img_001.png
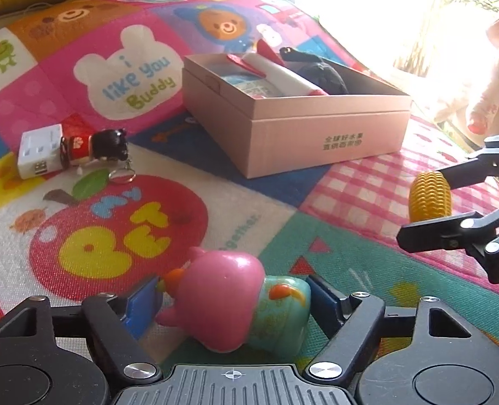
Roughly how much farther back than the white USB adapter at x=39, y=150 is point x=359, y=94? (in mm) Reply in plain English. I'd say 114 mm.
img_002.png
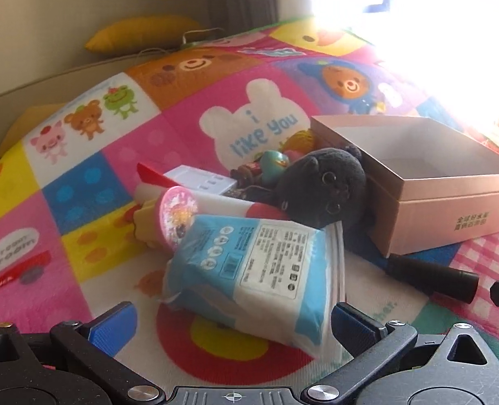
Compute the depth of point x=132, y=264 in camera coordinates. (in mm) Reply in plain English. About 237 mm.
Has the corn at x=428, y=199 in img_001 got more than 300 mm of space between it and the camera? no
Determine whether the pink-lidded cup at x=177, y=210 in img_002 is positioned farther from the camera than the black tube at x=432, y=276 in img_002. yes
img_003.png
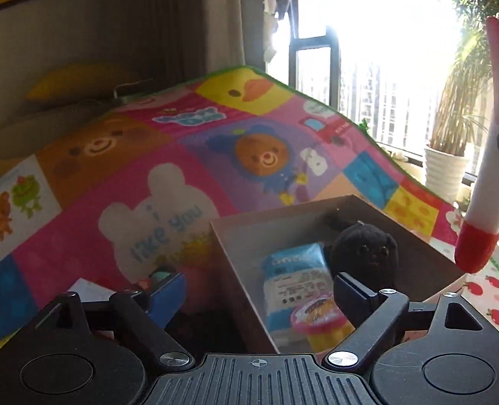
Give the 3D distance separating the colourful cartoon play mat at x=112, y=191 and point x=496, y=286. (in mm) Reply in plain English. ~537 mm
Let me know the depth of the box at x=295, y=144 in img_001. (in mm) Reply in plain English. Looks like 259 mm.
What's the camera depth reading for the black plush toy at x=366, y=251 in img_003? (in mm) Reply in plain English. 241 mm or so.
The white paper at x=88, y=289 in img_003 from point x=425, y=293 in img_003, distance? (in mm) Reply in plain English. Around 354 mm, point to point.
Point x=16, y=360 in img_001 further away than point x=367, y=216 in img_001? no
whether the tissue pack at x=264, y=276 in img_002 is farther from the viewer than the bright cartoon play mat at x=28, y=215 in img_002 no
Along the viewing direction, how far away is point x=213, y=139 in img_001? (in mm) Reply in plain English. It's 313 mm away.
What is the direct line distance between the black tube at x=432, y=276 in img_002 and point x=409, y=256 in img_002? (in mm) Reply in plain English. About 25 mm, straight-line.
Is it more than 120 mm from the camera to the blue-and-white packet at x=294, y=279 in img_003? yes
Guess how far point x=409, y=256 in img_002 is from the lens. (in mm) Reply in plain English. About 208 mm.
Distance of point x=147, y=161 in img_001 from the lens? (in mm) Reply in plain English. Maybe 278 mm.
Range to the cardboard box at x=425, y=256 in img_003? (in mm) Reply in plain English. It's about 252 mm away.
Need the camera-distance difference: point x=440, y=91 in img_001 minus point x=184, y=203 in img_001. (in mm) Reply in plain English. Approximately 732 mm.
